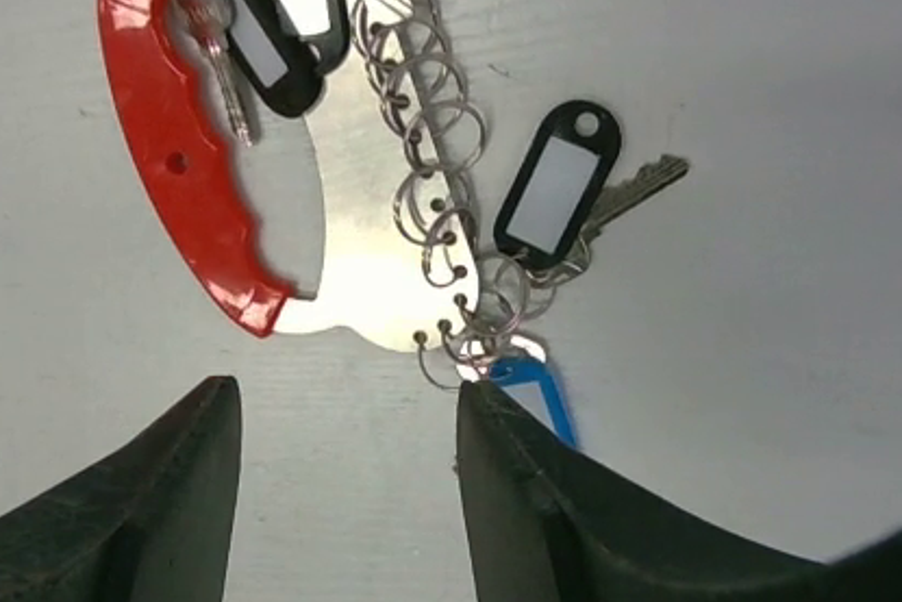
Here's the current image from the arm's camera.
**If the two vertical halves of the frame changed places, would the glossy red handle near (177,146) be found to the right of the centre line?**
yes

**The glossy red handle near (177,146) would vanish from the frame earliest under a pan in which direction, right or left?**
right

